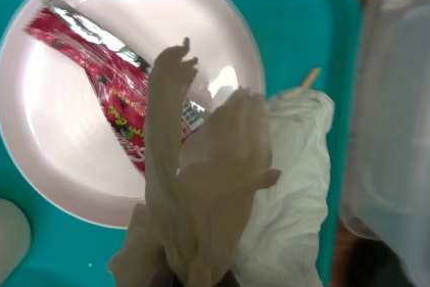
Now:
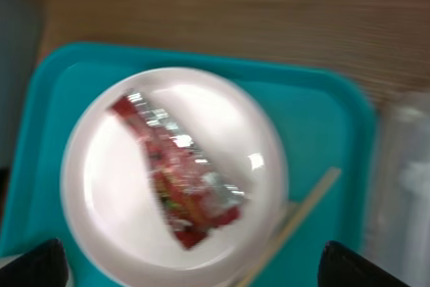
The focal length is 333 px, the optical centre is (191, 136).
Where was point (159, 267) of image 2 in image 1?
[125, 199]
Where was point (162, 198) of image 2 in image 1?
[120, 126]
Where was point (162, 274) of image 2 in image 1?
[129, 206]
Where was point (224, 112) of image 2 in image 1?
[183, 14]
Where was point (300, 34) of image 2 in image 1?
out of view
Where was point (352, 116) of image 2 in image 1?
[332, 8]
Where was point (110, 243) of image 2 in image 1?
[65, 180]
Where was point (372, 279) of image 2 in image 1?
on the gripper
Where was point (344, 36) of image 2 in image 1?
out of view
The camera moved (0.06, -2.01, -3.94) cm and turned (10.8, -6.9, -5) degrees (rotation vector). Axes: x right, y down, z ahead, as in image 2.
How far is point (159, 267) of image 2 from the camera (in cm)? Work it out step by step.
Same point in image 1: (125, 199)
Lens distortion: small
With the camera's turn undone = (125, 199) rotated by (-10.8, 6.9, 5) degrees = (155, 261)
Disparity in y = 261 - 267 = -6 px, too small to triangulate
Depth ≈ 28.2 cm
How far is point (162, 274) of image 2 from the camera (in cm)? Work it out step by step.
Same point in image 1: (129, 206)
Lens distortion: small
With the camera's turn undone = (129, 206) rotated by (-10.8, 6.9, 5) degrees = (159, 269)
Disparity in y = 269 - 274 = -5 px, too small to triangulate
Depth ≈ 27.8 cm
